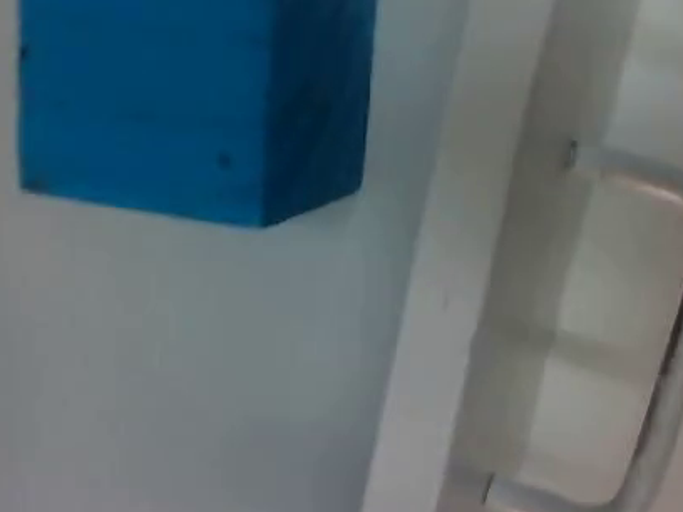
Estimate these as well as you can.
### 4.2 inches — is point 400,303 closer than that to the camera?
No

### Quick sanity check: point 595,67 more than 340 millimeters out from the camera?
No

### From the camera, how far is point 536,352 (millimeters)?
Looks like 223 millimeters.

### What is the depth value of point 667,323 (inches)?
Roughly 8.2 inches from the viewpoint.

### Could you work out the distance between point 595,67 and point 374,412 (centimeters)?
My estimate is 9.8 centimeters.

